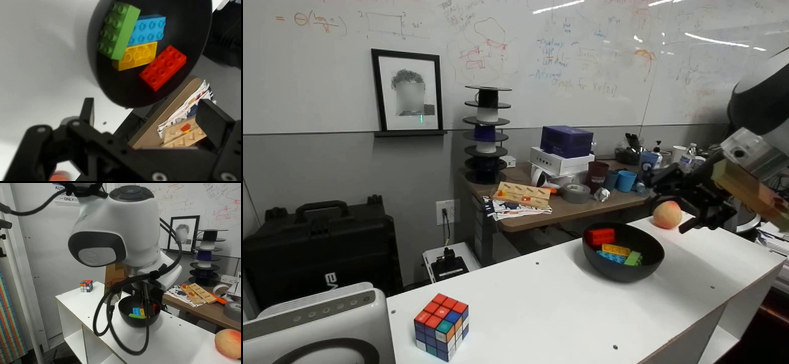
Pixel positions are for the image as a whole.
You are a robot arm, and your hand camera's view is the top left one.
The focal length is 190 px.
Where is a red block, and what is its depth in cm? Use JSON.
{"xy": [163, 68], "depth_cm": 27.5}
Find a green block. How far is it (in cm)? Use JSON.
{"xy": [122, 33], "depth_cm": 21.6}
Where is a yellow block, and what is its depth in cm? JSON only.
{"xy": [139, 55], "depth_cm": 26.4}
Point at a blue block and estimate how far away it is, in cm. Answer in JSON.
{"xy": [149, 29], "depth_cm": 24.9}
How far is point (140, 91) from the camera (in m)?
0.28
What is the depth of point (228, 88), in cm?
121.3
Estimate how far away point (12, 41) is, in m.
0.20
